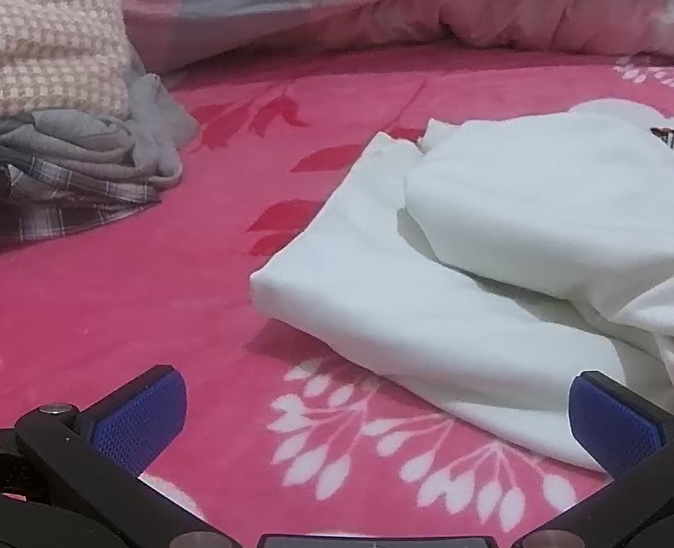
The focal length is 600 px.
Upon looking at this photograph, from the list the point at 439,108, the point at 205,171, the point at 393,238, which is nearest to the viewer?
the point at 393,238

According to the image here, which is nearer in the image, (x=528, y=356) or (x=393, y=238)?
(x=528, y=356)

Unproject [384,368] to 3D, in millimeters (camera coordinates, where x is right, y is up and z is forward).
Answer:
(22, -45, 278)

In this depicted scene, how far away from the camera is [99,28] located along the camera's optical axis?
17.28 inches

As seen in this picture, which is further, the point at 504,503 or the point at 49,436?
the point at 504,503

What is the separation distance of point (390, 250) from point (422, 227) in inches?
0.87

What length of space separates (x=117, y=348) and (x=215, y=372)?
59 millimetres

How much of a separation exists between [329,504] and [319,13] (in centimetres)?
47.9

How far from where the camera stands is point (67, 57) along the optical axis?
407 millimetres

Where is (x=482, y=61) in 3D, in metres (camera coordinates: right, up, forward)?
(0.157, 0.229, 0.607)

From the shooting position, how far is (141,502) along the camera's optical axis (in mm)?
72

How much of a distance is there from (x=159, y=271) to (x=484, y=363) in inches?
8.02

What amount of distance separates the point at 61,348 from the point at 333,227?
16.8 centimetres

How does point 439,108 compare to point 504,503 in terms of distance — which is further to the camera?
point 439,108

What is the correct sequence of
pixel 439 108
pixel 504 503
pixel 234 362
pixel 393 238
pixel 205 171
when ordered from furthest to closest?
1. pixel 439 108
2. pixel 205 171
3. pixel 393 238
4. pixel 234 362
5. pixel 504 503

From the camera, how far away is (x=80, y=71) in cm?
40.4

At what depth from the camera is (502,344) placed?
265 millimetres

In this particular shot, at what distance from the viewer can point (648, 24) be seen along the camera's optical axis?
1.870ft

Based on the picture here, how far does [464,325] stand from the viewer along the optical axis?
0.271 meters

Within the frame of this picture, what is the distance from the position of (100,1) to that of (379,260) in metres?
0.346

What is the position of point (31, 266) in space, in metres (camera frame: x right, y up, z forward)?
(-0.201, 0.002, 0.358)

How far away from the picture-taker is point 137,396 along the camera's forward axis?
118mm

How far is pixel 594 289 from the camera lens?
0.269 meters
